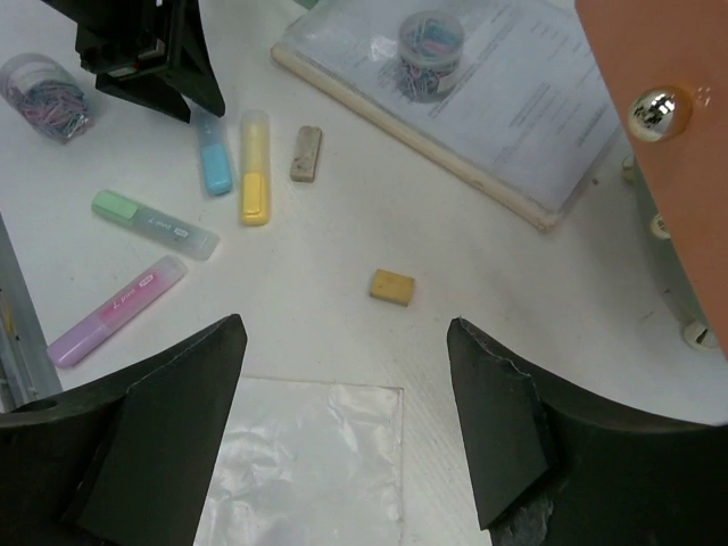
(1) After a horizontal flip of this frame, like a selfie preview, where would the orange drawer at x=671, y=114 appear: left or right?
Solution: left
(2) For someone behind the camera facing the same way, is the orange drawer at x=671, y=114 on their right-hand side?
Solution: yes
